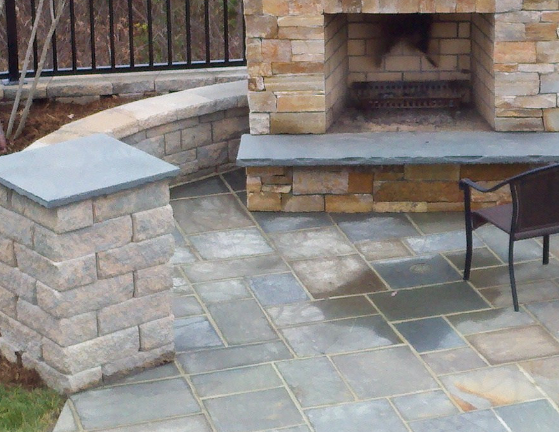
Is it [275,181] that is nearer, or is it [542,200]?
[542,200]

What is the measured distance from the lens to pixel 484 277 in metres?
9.25

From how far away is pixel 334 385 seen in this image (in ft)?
26.5

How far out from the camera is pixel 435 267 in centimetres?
942

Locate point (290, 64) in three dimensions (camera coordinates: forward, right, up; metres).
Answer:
(10.23, 0.07, 0.98)

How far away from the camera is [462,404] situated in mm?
7830

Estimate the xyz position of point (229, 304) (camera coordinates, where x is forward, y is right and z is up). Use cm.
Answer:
(903, -28, -50)

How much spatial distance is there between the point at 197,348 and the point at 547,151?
2.78 meters

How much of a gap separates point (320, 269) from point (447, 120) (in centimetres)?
188

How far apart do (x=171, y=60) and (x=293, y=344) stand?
4.04m

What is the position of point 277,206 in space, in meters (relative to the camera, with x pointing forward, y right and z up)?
(10.32, -0.01, 0.06)

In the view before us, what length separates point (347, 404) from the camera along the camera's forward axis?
25.9ft

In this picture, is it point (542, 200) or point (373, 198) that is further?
point (373, 198)

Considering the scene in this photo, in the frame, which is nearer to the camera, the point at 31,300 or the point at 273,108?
the point at 31,300

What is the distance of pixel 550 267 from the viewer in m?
9.33

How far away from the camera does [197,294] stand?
9.17 metres

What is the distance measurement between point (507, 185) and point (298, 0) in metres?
1.79

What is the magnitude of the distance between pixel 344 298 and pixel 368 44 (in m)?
2.72

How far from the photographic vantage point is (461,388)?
798 centimetres

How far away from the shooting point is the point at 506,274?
927cm

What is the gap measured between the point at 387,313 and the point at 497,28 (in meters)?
2.28
